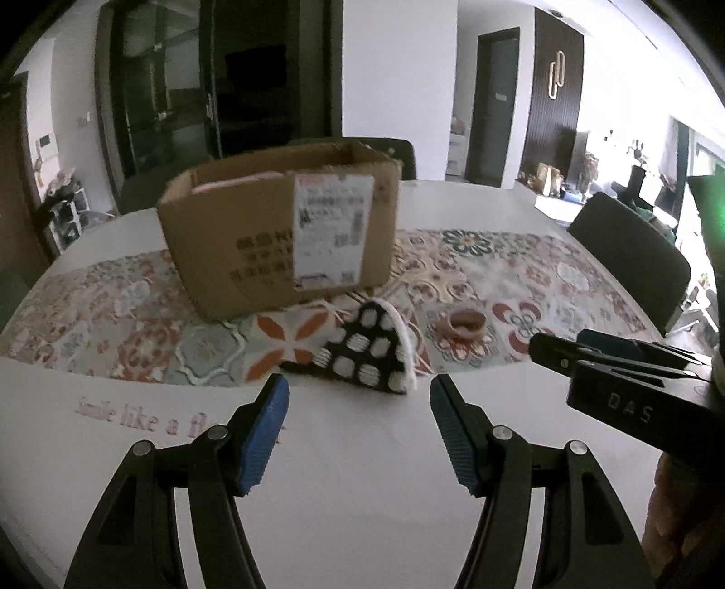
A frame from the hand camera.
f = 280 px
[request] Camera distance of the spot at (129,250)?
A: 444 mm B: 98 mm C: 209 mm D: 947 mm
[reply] A
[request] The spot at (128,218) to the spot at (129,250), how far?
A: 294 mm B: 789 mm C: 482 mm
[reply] A
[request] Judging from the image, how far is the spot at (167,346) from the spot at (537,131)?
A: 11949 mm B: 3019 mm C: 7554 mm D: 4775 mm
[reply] B
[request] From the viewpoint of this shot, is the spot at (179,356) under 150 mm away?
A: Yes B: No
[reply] B
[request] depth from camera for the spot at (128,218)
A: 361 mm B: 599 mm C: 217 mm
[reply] B
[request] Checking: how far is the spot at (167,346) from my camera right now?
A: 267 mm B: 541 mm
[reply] A
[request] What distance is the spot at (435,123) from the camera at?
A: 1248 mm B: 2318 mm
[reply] A
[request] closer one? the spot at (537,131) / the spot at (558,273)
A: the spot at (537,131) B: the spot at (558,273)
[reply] B
